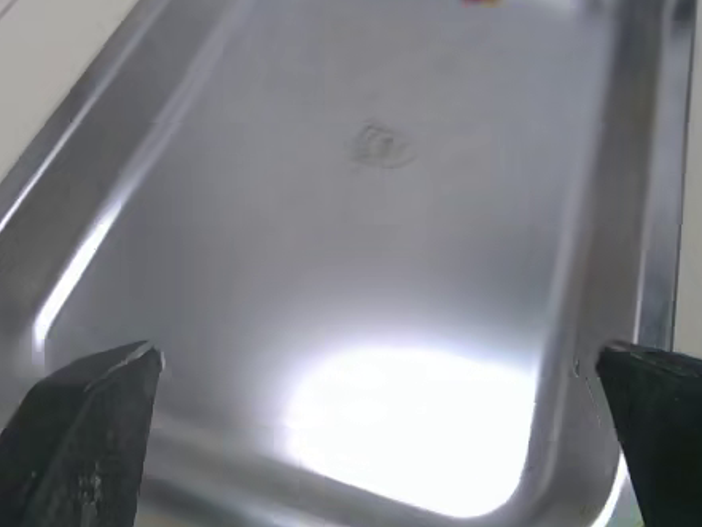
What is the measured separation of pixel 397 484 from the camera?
175 mm

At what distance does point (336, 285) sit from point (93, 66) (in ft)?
0.423

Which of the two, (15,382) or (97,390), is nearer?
(97,390)

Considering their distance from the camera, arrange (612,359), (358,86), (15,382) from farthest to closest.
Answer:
(358,86) > (15,382) > (612,359)

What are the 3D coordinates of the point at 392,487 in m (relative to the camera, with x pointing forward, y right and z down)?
(0.174, 0.012, 0.063)

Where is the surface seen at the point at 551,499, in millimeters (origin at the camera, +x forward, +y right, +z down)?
(167, 54, 63)

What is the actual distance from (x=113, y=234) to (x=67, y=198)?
20mm

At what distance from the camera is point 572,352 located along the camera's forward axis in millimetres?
194

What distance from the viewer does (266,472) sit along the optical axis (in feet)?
0.575

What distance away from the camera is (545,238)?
0.223 m

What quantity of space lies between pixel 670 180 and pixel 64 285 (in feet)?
0.671

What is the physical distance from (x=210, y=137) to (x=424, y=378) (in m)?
0.129

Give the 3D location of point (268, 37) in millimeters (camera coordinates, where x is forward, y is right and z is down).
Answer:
(283, -37, -100)

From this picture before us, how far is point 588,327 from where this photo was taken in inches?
7.73

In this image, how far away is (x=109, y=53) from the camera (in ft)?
0.803

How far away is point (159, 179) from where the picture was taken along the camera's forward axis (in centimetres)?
23.9

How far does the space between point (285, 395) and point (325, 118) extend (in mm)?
118

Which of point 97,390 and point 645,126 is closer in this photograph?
point 97,390

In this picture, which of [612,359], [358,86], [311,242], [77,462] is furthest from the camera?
[358,86]

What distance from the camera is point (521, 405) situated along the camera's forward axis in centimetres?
19.0

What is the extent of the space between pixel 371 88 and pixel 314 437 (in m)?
0.150

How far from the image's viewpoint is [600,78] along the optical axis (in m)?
0.265
